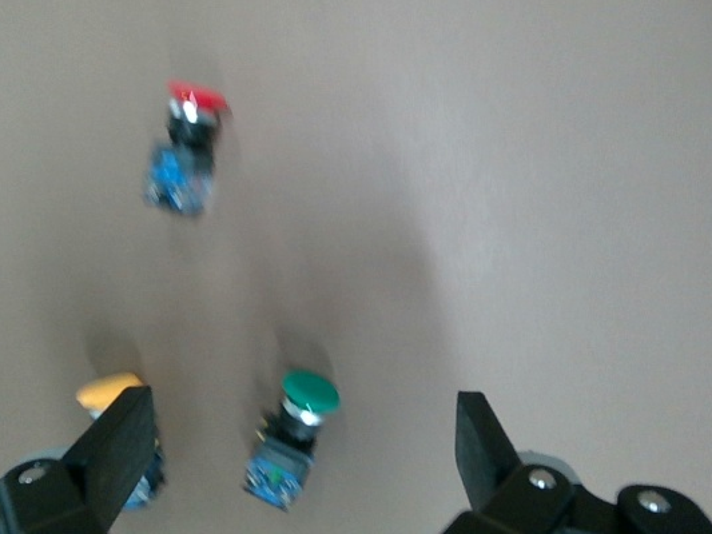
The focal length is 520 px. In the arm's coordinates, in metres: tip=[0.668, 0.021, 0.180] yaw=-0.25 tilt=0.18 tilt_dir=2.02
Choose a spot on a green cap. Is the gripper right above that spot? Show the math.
Green cap: at (310, 393)
Spot straight below the gripper: (356, 309)
Error right in the picture ~ -0.028 m
Error up in the picture ~ -0.051 m
Picture right, in the arm's axes = (cos(yaw), sin(yaw)) = (cos(-0.25), sin(-0.25)) = (0.969, -0.247)
Picture up, in the arm's axes = (-sin(yaw), cos(yaw)) = (0.247, 0.969)
Move = error right * picture right + error up * picture up = -0.028 * (0.969, -0.247) + (-0.051) * (0.247, 0.969) = (-0.040, -0.043) m
Goal = tip + move = (0.668, 0.021) + (-0.040, -0.043) = (0.628, -0.022) m
Distance to move = sqrt((-0.040)**2 + (-0.043)**2) = 0.059 m
Lined up (within 0.02 m)? 0.059 >= 0.02, so no
